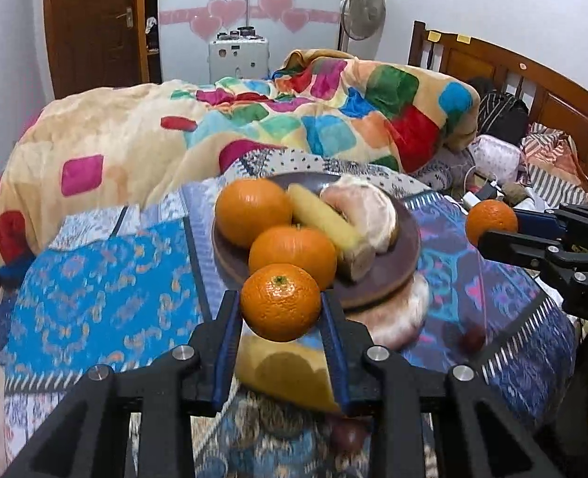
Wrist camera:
What is the true 3D distance from the plate @ (402, 252) to the spot at pixel (219, 126), in cm? Format: JSON
Answer: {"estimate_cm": 39.9}
Please determine how far apart the spot at pixel (243, 154) and the spot at pixel (261, 204) are. Use cm. Format: JSON
Answer: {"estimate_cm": 24.2}
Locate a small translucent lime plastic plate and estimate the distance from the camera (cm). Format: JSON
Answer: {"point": null, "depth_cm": null}
Camera distance of the tangerine @ (281, 302), in cm? Format: JSON
Answer: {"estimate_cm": 10.6}
depth from camera for the spot at pixel (497, 274)
Use cm. Format: JSON
Answer: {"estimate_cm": 24.9}
